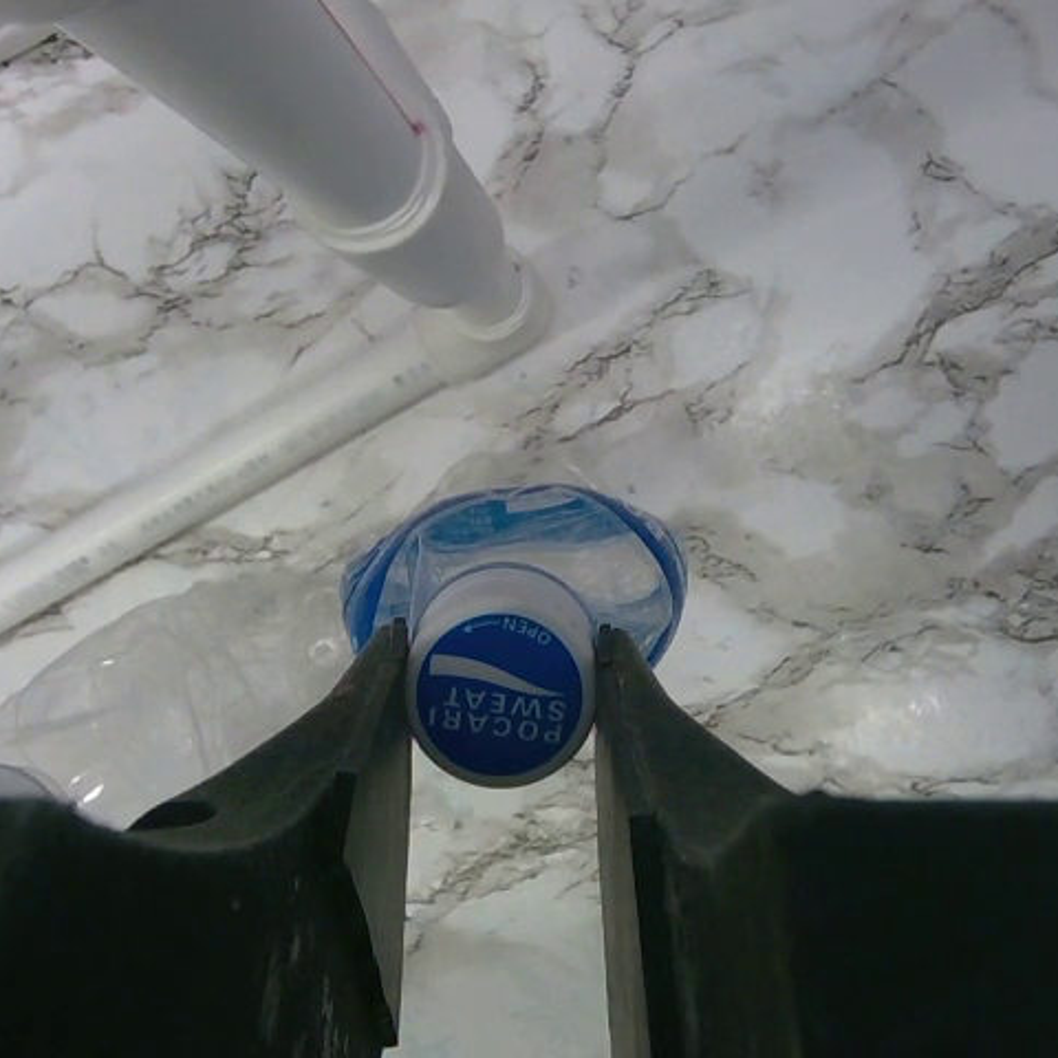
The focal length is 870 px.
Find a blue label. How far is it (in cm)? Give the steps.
Location: (497, 682)
Endpoints: (417, 695), (580, 695)
Span in the image = 580 - 417 = 163 px
Actual span: about 2.5 cm
Depth = focal length * actual span / span in the image = 870 * 2.5 / 163 = 13.3 cm
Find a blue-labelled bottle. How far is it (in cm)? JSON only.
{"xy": [503, 578], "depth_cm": 14.1}
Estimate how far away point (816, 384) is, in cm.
32.4
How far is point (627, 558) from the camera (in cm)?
17.4
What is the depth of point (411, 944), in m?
0.373
